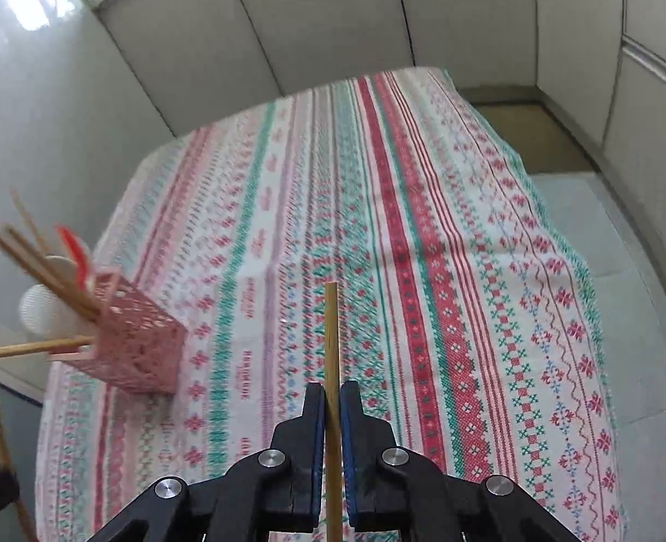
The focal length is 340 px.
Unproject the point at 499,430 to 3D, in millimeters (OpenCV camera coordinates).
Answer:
(111, 102, 184)

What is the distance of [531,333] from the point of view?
0.213m

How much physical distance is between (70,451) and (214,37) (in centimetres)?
100.5

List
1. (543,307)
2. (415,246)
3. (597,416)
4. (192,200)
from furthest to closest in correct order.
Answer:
(192,200)
(415,246)
(543,307)
(597,416)

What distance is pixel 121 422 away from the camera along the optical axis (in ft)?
0.849

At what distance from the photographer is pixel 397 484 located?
0.070m

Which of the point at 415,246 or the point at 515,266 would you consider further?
the point at 415,246

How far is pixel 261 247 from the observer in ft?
1.118

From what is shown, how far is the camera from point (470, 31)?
73.6 centimetres

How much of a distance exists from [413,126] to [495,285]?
248 mm

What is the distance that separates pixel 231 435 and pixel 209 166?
39.6 centimetres

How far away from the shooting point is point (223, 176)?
1.472 feet

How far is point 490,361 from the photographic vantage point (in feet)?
0.695

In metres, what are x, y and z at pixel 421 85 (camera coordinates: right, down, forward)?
(0.137, -0.295, 0.459)

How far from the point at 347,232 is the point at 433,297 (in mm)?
109

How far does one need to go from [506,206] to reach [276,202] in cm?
24.7

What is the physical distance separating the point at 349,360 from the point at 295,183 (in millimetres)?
231

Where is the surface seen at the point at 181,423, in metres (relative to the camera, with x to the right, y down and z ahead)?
(-0.130, 0.127, 0.244)

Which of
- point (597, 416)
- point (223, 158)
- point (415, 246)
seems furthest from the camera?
point (223, 158)

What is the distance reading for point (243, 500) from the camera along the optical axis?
6.0cm

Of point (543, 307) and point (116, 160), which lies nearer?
point (543, 307)

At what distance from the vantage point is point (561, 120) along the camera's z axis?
0.782 metres

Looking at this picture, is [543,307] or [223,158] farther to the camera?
[223,158]
